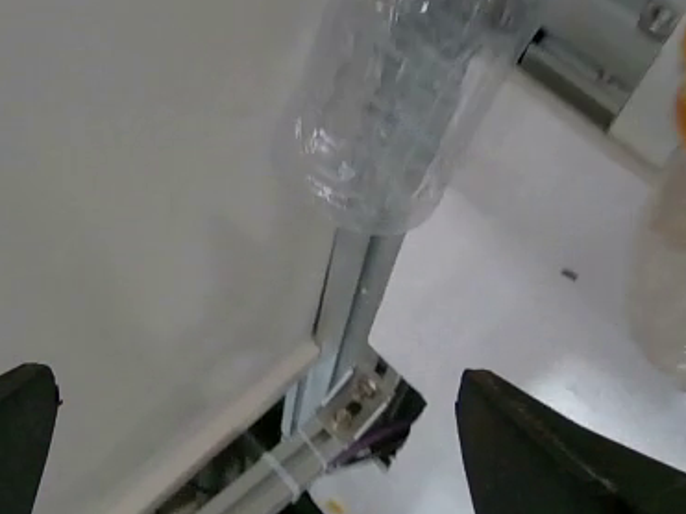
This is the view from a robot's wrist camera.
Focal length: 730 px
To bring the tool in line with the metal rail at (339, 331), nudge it right.
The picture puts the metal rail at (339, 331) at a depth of 473 mm.
